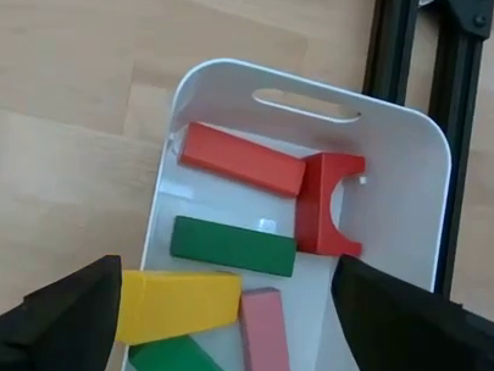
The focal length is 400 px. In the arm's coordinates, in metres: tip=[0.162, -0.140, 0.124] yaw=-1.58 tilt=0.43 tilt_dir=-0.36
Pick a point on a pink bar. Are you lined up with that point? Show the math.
Pink bar: at (261, 316)
Where the gripper would land: (179, 241)
Offset right in the picture ≈ 0.049 m
Offset up in the picture ≈ -0.046 m
Picture right, in the arm's axes = (cos(yaw), sin(yaw)) = (cos(-1.58), sin(-1.58)) = (-0.009, -1.000)
Picture up, in the arm's axes = (-sin(yaw), cos(yaw)) = (1.000, -0.009)
Move = offset right × picture right + offset up × picture up = 0.049 × (-0.009, -1.000) + (-0.046) × (1.000, -0.009) = (-0.046, -0.049) m
Target = tip + move = (0.162, -0.140) + (-0.046, -0.049) = (0.116, -0.189) m
Distance to move = √((-0.046)² + (-0.049)²) = 0.067 m
Lined up (within 0.02 m)? 0.067 ≥ 0.02, so no
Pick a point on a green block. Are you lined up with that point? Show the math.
Green block: at (210, 242)
Where the gripper would land: (179, 241)
Offset right in the picture ≈ 0.018 m
Offset up in the picture ≈ -0.001 m
Picture right, in the arm's axes = (cos(yaw), sin(yaw)) = (cos(-1.58), sin(-1.58)) = (-0.009, -1.000)
Picture up, in the arm's axes = (-sin(yaw), cos(yaw)) = (1.000, -0.009)
Move = offset right × picture right + offset up × picture up = 0.018 × (-0.009, -1.000) + (-0.001) × (1.000, -0.009) = (-0.001, -0.018) m
Target = tip + move = (0.162, -0.140) + (-0.001, -0.018) = (0.161, -0.158) m
Distance to move = √((-0.001)² + (-0.018)²) = 0.018 m
Lined up (within 0.02 m)? 0.018 < 0.02, so yes
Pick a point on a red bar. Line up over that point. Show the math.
Red bar: at (218, 151)
Where the gripper would land: (179, 241)
Offset right in the picture ≈ 0.024 m
Offset up in the picture ≈ 0.053 m
Picture right, in the arm's axes = (cos(yaw), sin(yaw)) = (cos(-1.58), sin(-1.58)) = (-0.009, -1.000)
Picture up, in the arm's axes = (-sin(yaw), cos(yaw)) = (1.000, -0.009)
Move = offset right × picture right + offset up × picture up = 0.024 × (-0.009, -1.000) + 0.053 × (1.000, -0.009) = (0.053, -0.024) m
Target = tip + move = (0.162, -0.140) + (0.053, -0.024) = (0.215, -0.164) m
Distance to move = √(0.053² + (-0.024)²) = 0.058 m
Lined up already (within 0.02 m)? 0.058 ≥ 0.02, so no
